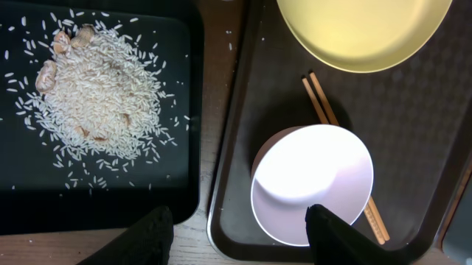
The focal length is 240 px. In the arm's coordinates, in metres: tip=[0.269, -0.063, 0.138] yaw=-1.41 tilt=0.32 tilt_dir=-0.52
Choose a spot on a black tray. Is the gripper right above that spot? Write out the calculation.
Black tray: pixel (38, 210)
Going straight down, the gripper lands at: (206, 136)
Gap right in the picture ≈ -0.150 m
Gap up in the picture ≈ -0.060 m
Picture right, in the arm's axes = (cos(yaw), sin(yaw)) = (cos(-1.41), sin(-1.41)) = (0.160, -0.987)
Picture up, in the arm's axes = (-sin(yaw), cos(yaw)) = (0.987, 0.160)
Move = gap right × picture right + gap up × picture up = -0.150 × (0.160, -0.987) + (-0.060) × (0.987, 0.160) = (-0.083, 0.138) m
Target = tip + move = (0.269, -0.063) + (-0.083, 0.138) = (0.186, 0.075) m
Length of the move = √((-0.083)² + 0.138²) = 0.161 m
Lined up (within 0.02 m)? 0.161 ≥ 0.02, so no
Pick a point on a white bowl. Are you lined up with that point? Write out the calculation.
White bowl: pixel (313, 168)
Going straight down, the gripper lands at: (206, 136)
Gap right in the picture ≈ 0.115 m
Gap up in the picture ≈ -0.039 m
Picture right, in the arm's axes = (cos(yaw), sin(yaw)) = (cos(-1.41), sin(-1.41)) = (0.160, -0.987)
Picture up, in the arm's axes = (-sin(yaw), cos(yaw)) = (0.987, 0.160)
Move = gap right × picture right + gap up × picture up = 0.115 × (0.160, -0.987) + (-0.039) × (0.987, 0.160) = (-0.020, -0.120) m
Target = tip + move = (0.269, -0.063) + (-0.020, -0.120) = (0.249, -0.183) m
Length of the move = √((-0.020)² + (-0.120)²) = 0.122 m
Lined up (within 0.02 m)? 0.122 ≥ 0.02, so no
